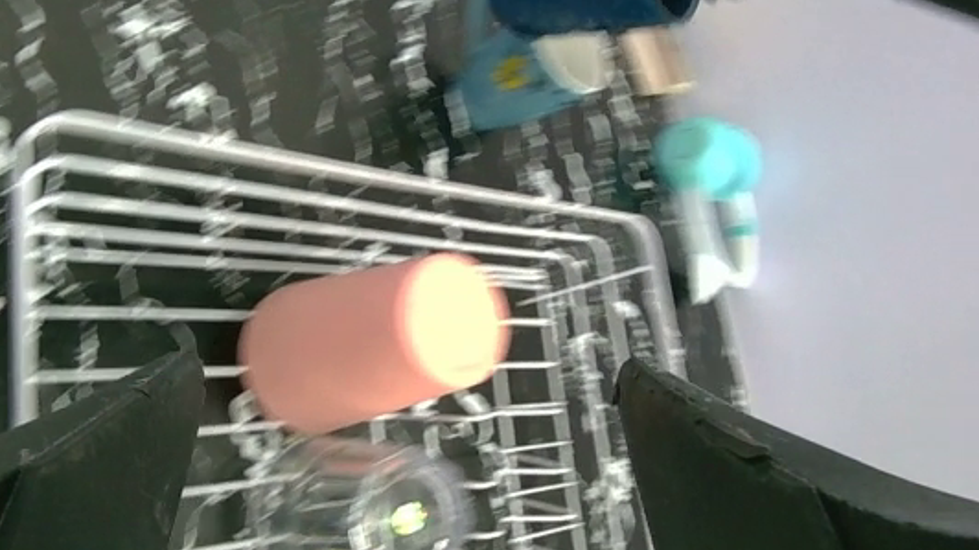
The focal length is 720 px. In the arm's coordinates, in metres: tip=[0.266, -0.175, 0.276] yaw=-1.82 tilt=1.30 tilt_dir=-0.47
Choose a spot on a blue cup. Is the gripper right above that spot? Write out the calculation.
Blue cup: pixel (516, 80)
Where the gripper would land: (75, 465)
Offset right in the image ≈ 0.239 m
Offset up in the image ≈ 0.286 m
Image right, in the arm's axes = (cos(yaw), sin(yaw)) = (cos(-1.82), sin(-1.82)) = (-0.247, -0.969)
Image up, in the arm's axes = (-sin(yaw), cos(yaw)) = (0.969, -0.247)
Move = offset right * image right + offset up * image up = 0.239 * (-0.247, -0.969) + 0.286 * (0.969, -0.247) = (0.218, -0.302) m
Target = tip + move = (0.266, -0.175) + (0.218, -0.302) = (0.484, -0.477) m
Distance to move = sqrt(0.218^2 + (-0.302)^2) = 0.372 m
Lined up (within 0.02 m)? 0.372 >= 0.02, so no
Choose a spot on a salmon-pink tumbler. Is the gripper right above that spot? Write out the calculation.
Salmon-pink tumbler: pixel (339, 350)
Where the gripper would land: (75, 465)
Offset right in the image ≈ 0.081 m
Offset up in the image ≈ 0.050 m
Image right, in the arm's axes = (cos(yaw), sin(yaw)) = (cos(-1.82), sin(-1.82)) = (-0.247, -0.969)
Image up, in the arm's axes = (-sin(yaw), cos(yaw)) = (0.969, -0.247)
Move = offset right * image right + offset up * image up = 0.081 * (-0.247, -0.969) + 0.050 * (0.969, -0.247) = (0.028, -0.091) m
Target = tip + move = (0.266, -0.175) + (0.028, -0.091) = (0.294, -0.266) m
Distance to move = sqrt(0.028^2 + (-0.091)^2) = 0.095 m
Lined up (within 0.02 m)? 0.095 >= 0.02, so no
